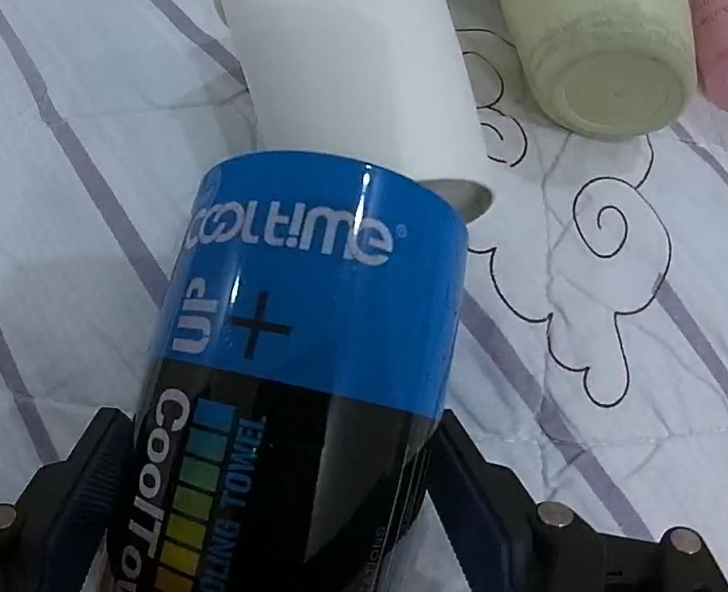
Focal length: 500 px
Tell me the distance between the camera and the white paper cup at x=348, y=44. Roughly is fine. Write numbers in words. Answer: One hundred four millimetres
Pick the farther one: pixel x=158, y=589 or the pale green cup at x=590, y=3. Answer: The pale green cup at x=590, y=3
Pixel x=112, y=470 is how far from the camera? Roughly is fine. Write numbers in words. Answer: Eighty-seven millimetres
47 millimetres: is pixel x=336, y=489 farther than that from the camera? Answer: Yes
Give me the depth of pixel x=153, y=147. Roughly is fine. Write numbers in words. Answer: One hundred fifty-six millimetres
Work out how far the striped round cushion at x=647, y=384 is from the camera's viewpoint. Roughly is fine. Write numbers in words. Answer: One hundred thirty-seven millimetres
